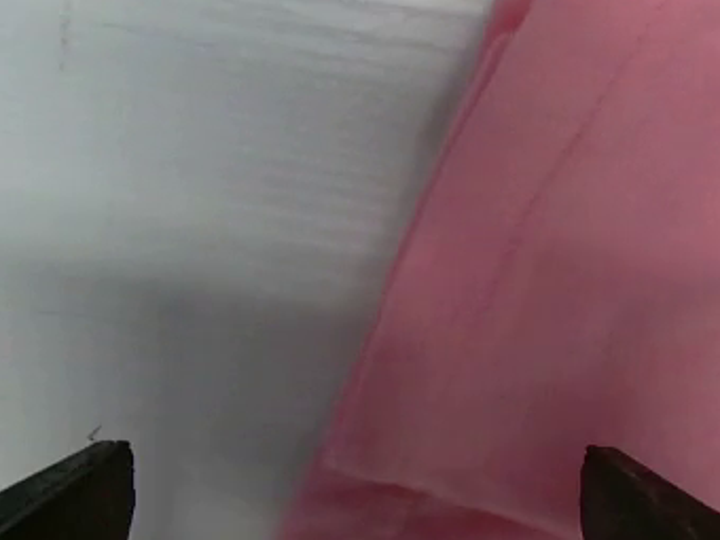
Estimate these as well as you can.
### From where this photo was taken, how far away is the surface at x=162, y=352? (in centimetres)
roughly 16.9 centimetres

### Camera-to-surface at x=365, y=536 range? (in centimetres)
roughly 17.4 centimetres

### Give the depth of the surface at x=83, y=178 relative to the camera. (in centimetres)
roughly 16.2 centimetres

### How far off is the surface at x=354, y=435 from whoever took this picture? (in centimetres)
roughly 16.7 centimetres

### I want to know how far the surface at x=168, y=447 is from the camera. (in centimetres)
roughly 17.4 centimetres

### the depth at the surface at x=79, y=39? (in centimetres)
roughly 15.6 centimetres

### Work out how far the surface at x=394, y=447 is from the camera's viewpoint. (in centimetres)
roughly 16.7 centimetres

